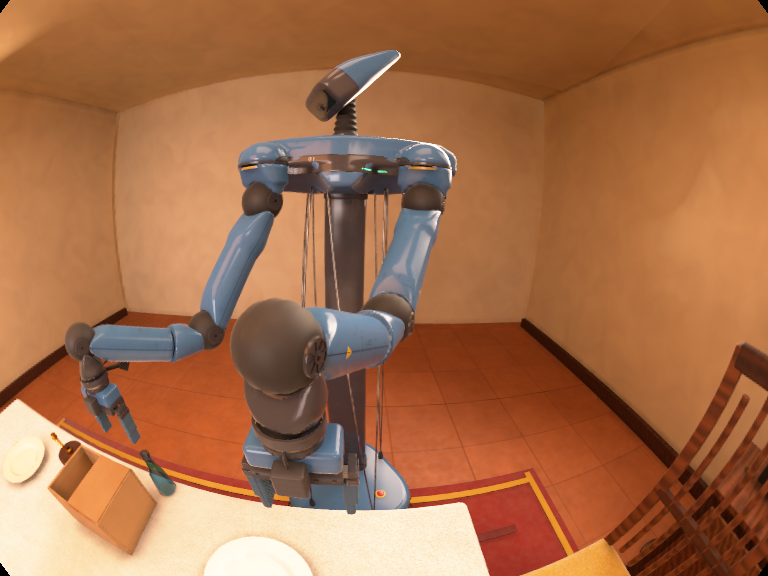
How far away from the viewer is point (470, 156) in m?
3.085

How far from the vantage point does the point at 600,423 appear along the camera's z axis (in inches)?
66.41

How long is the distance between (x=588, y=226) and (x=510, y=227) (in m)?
1.123

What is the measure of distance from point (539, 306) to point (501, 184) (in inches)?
64.56

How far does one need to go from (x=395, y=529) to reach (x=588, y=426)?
2.049 metres

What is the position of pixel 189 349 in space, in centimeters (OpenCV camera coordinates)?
(-43.3, 13.7, 52.2)

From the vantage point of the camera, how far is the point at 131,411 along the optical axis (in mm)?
1511

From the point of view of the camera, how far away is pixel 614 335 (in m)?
2.001

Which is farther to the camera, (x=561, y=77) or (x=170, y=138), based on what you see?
(x=170, y=138)

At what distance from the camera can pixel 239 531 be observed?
0.463 metres

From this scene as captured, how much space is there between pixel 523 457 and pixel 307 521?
1588 millimetres

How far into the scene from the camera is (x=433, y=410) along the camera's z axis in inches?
80.63

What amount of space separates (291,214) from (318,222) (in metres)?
0.341

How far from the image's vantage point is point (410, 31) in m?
1.800

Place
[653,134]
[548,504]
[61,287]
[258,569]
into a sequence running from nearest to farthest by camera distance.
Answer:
[258,569]
[548,504]
[653,134]
[61,287]

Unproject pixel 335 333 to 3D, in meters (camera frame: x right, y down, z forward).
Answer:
(-0.041, 0.038, 0.234)

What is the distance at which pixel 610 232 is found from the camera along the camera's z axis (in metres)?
2.061

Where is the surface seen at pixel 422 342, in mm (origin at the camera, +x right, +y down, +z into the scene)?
(436, 617, 3160)

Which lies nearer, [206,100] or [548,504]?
[548,504]

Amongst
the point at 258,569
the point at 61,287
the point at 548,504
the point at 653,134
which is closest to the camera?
the point at 258,569

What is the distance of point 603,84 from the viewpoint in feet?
5.624

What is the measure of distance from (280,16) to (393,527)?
122.39 inches

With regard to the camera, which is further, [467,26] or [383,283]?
[467,26]
